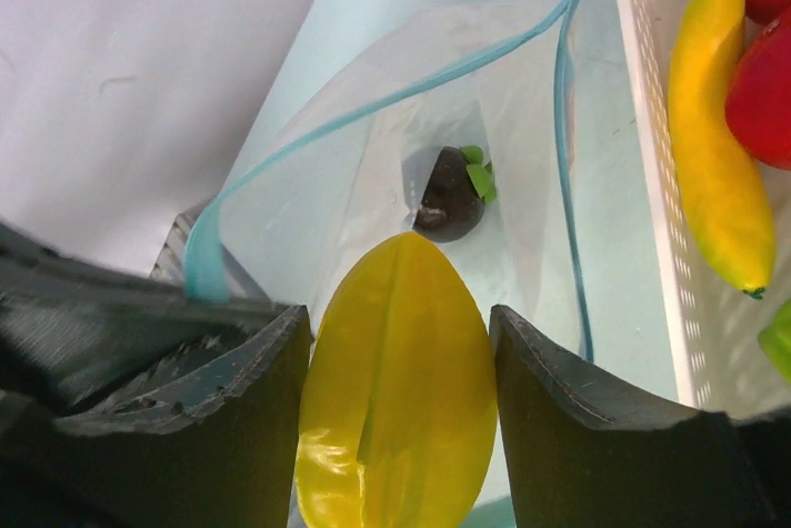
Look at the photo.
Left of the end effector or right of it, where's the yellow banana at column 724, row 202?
Right
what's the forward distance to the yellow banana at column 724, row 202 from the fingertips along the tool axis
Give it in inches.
Around 3.2 inches
